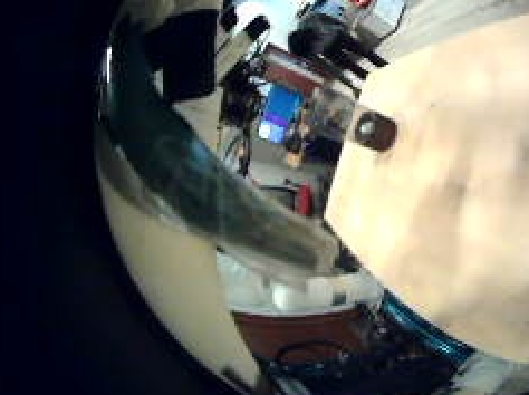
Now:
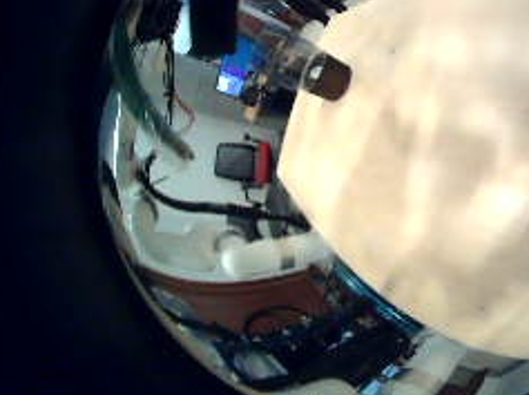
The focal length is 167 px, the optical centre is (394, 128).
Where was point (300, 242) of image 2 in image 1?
[352, 280]
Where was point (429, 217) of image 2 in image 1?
[481, 251]
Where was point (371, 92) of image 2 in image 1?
[417, 143]
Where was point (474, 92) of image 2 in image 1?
[509, 136]
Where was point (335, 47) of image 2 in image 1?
[378, 103]
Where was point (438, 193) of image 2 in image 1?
[488, 228]
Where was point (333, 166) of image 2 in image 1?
[386, 211]
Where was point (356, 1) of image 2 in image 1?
[384, 51]
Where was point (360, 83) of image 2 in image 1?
[405, 135]
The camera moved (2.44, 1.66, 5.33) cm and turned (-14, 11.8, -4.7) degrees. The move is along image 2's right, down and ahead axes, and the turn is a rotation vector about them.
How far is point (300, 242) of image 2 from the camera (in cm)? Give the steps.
Same point in image 1: (352, 280)
Lens distortion: too large to triangulate
Estimated depth ≈ 37.8 cm
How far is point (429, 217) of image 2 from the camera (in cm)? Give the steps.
Same point in image 1: (481, 251)
Lens distortion: too large to triangulate
Estimated depth ≈ 24.2 cm
